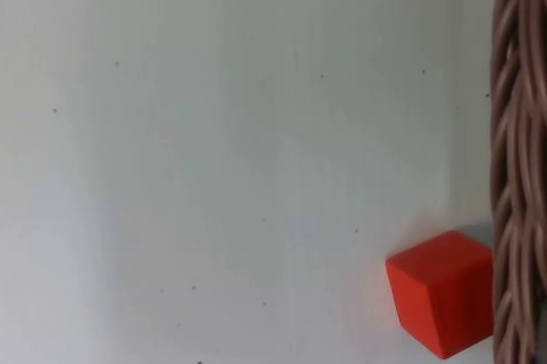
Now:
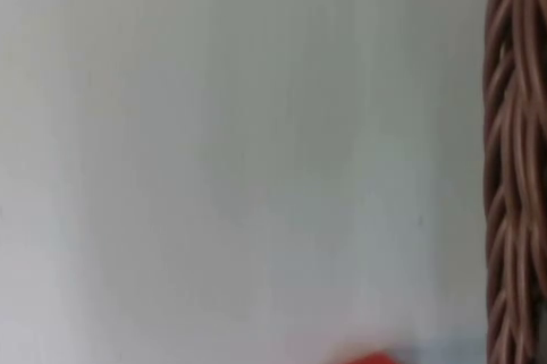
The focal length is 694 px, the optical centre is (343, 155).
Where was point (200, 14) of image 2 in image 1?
out of view
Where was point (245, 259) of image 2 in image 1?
[307, 146]
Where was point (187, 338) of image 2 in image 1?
[258, 226]
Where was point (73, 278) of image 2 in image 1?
[141, 173]
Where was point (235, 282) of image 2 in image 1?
[299, 170]
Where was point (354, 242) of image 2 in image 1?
[417, 122]
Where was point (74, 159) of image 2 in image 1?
[126, 54]
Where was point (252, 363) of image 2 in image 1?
[324, 247]
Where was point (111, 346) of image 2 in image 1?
[186, 237]
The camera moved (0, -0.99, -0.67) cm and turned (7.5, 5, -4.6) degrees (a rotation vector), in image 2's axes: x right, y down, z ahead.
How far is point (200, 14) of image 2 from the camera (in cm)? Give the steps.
Same point in image 1: out of view, so can't triangulate
Estimated depth ≈ 22.4 cm
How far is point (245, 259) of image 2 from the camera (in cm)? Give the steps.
Same point in image 1: (307, 146)
Lens distortion: small
With the camera's turn undone = (307, 146) rotated by (-7.5, -5, 4.6) degrees = (243, 232)
Disparity in y = 232 - 259 = -27 px
Pixels from centre = 232 - 155 = 77 px
Depth = (focal length × move down - pixels from centre × move ahead) / disparity = (694 × (-0.99) - 77 × (-0.67)) / (-27) = (-687.06 - (-51.59)) / (-27) = -635.47 / (-27) = 23.5 cm
